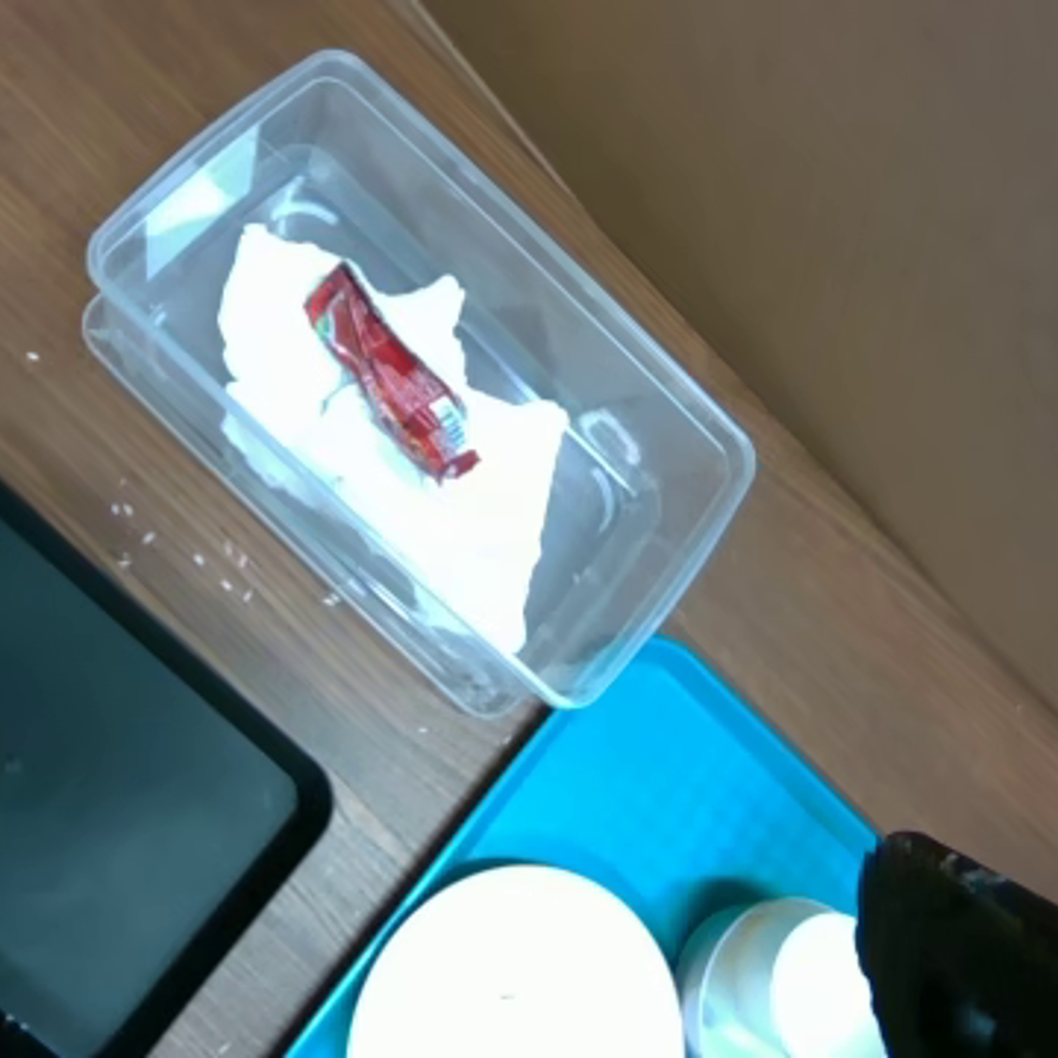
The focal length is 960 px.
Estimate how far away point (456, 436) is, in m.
0.54
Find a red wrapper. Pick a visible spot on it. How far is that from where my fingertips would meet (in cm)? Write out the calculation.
Where the fingertips would meet: pixel (400, 868), depth ≈ 9.5 cm
Red wrapper: pixel (415, 401), depth ≈ 53.0 cm
Ahead = object depth - fingertip depth = 53.0 - 9.5 = 43.5 cm
Right of the fingertips ≈ 0.4 cm
Down from the fingertips ≈ -10.6 cm
Distance = √(ahead² + right² + down²) = √(43.5² + 0.4² + (-10.6)²) = 44.8 cm
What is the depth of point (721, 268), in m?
0.60
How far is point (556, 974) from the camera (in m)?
0.52
